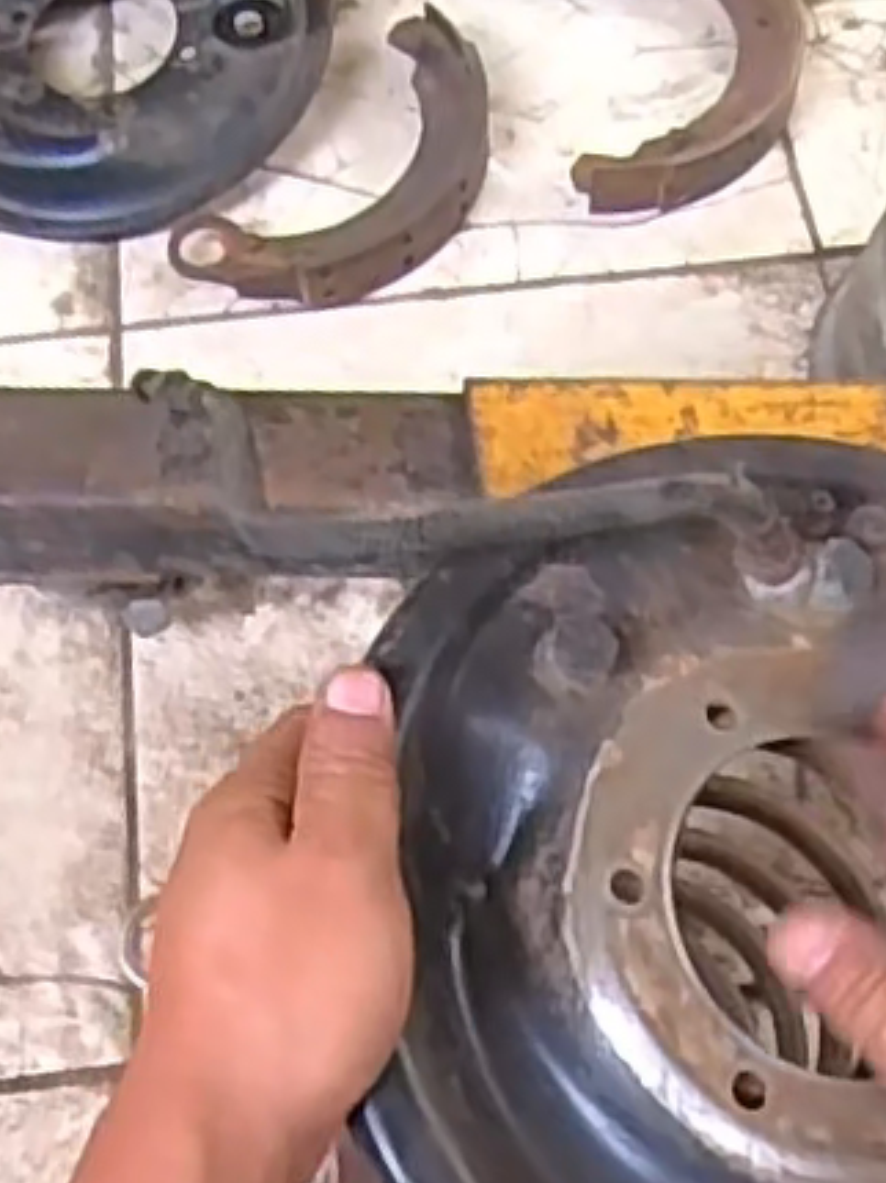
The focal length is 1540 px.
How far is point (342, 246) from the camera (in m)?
0.89
